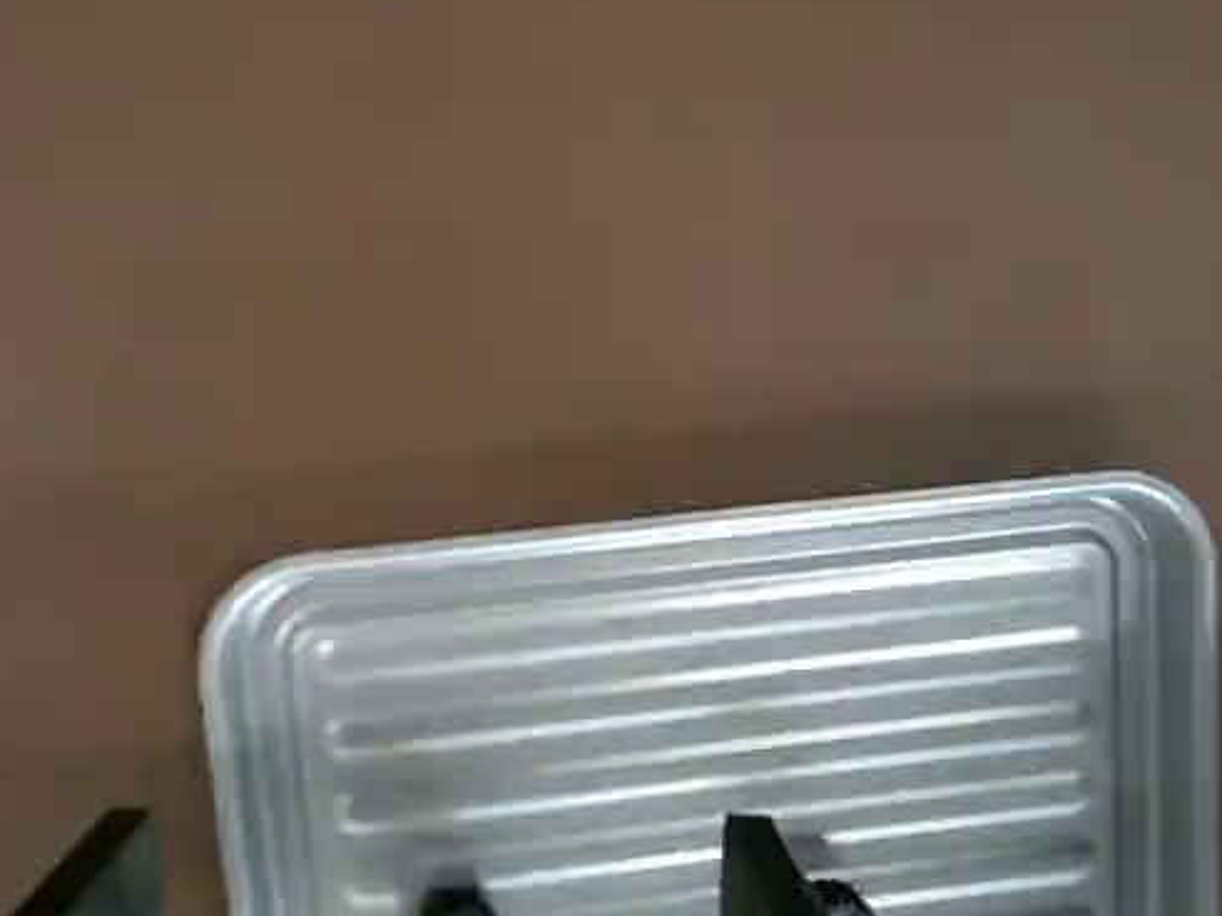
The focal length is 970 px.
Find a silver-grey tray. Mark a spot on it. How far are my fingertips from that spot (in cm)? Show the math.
Where the fingertips would meet: pixel (446, 827), depth ≈ 15.6 cm
Silver-grey tray: pixel (959, 680), depth ≈ 25.7 cm
Forward = object depth − fingertip depth = 25.7 − 15.6 = 10.1 cm
Right of the fingertips ≈ 13.2 cm
Down from the fingertips ≈ -0.6 cm
Distance = √(forward² + right² + down²) = √(10.1² + 13.2² + (-0.6)²) = 16.6 cm
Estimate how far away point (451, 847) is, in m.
0.25
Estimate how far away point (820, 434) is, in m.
0.25
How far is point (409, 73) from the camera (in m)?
0.23
